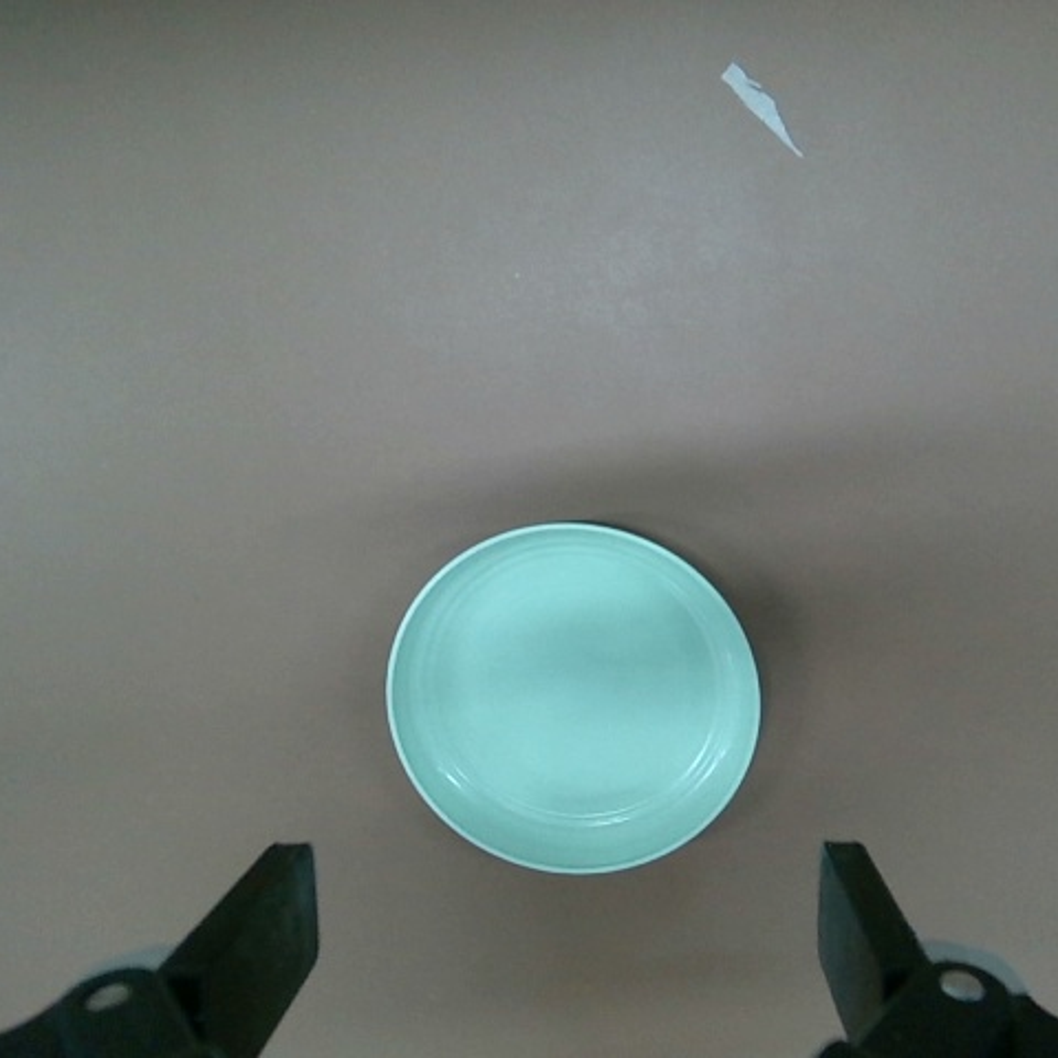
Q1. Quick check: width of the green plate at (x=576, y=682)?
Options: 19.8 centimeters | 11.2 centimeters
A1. 19.8 centimeters

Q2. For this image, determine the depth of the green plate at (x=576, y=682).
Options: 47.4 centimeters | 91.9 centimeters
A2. 47.4 centimeters

